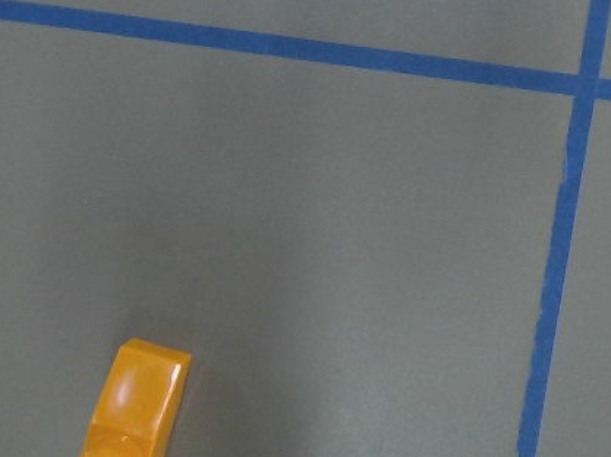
Q1. From the camera, how far is pixel <109, 114>? No need to be exact. Answer in a sentence.
A1. Its depth is about 334 mm.

Q2. What depth would a depth sensor at the camera report for pixel <446, 384>? No need to be exact. Tell me briefly.
A2. Looks like 331 mm.

Q3. Determine whether pixel <207, 173> is located at a distance greater than 200 mm from the camera. Return a boolean.
A3. true

Q4. Please report the distance between the lens and pixel <186, 138>. No need to be exact. Tell me briefly.
A4. About 333 mm.

Q5. depth of pixel <522, 112>
No need to be exact. Answer in a sentence.
A5. I'd estimate 323 mm.

